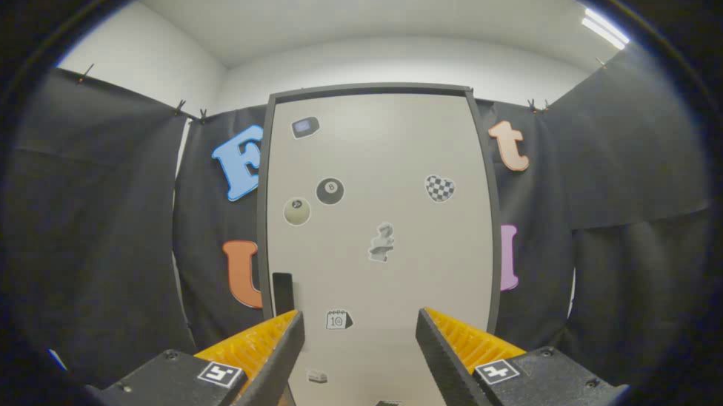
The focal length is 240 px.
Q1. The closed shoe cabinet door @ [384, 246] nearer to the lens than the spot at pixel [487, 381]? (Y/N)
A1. N

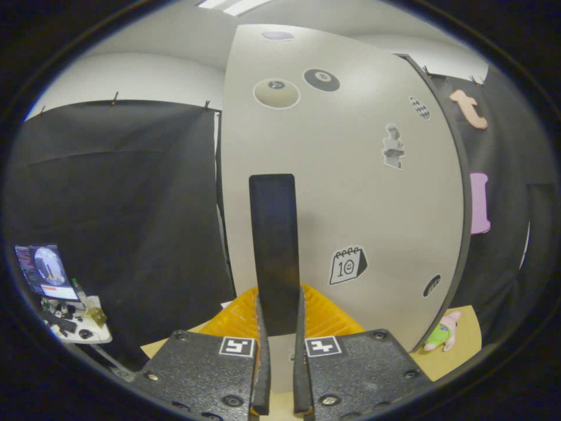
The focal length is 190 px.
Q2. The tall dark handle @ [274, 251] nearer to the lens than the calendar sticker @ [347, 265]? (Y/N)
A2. Y

